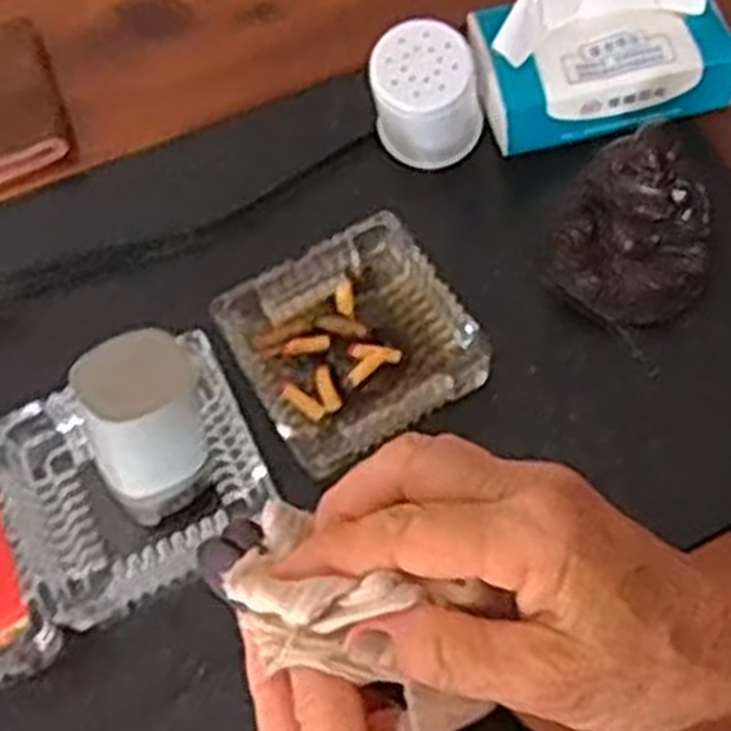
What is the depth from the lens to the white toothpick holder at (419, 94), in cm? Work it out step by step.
Opposite edges: (426, 18), (426, 171)
Actual size across the view: about 9.7 cm
Size in the image = 171 - 18 = 153 px
Focal length: about 1070 px
Distance = focal length * actual size / size in the image = 1070 * 9.7 / 153 = 67.8 cm
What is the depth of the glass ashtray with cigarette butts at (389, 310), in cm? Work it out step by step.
Opposite edges: (260, 405), (451, 288)
Actual size across the view: about 12.8 cm
Size in the image = sqrt((451 - 260)^2 + (405 - 288)^2) = 224 px
Distance = focal length * actual size / size in the image = 1070 * 12.8 / 224 = 61.1 cm
